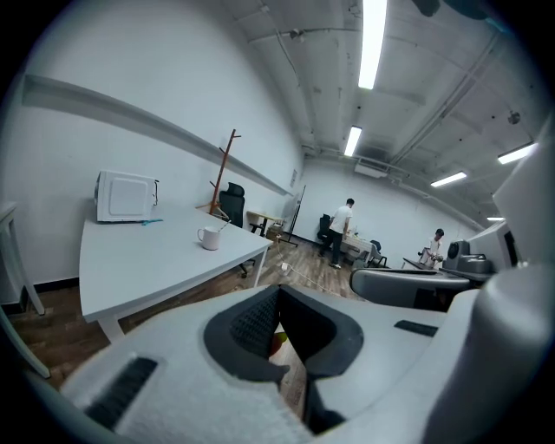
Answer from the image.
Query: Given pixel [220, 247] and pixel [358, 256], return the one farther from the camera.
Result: Comparing how far pixel [220, 247] and pixel [358, 256] are from the camera, the farther is pixel [358, 256].
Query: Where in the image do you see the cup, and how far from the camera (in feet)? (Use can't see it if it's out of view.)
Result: [208, 237], 1.8 feet
